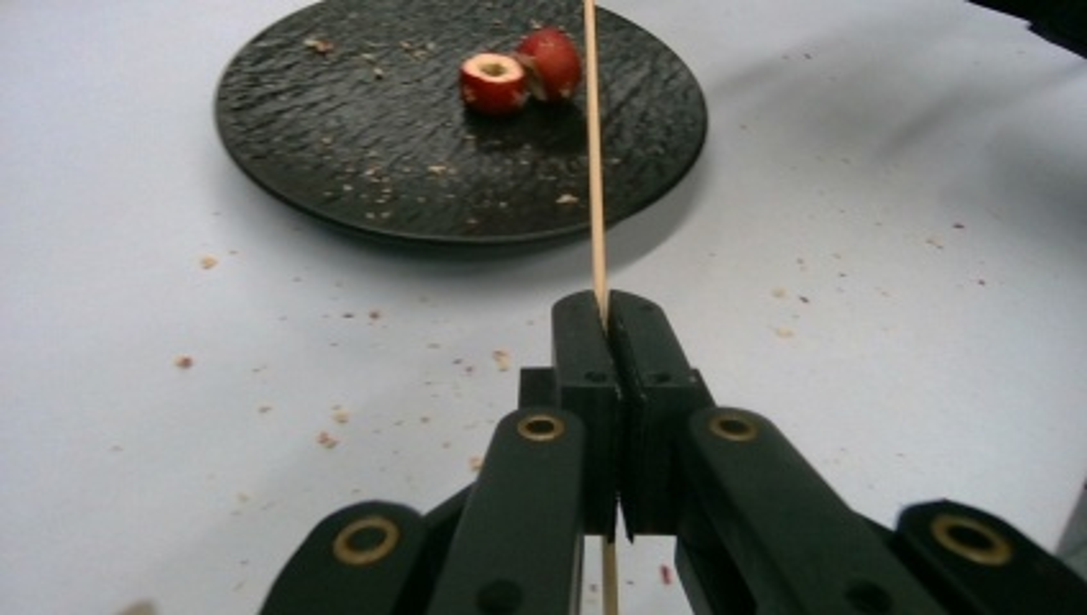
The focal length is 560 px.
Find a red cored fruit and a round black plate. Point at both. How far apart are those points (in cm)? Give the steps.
Red cored fruit: at (493, 73), depth ≈ 25.1 cm
Round black plate: at (349, 129), depth ≈ 23.3 cm
Offset in the image plane ≈ 6.6 cm
Depth offset = 25.1 - 23.3 = 1.8 cm
Straight-line distance = √(offset in the image plane² + depth offset²) = √(6.6² + 1.8²) = 6.8 cm
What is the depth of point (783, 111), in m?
0.293
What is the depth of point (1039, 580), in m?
0.051
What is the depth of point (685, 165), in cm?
21.8
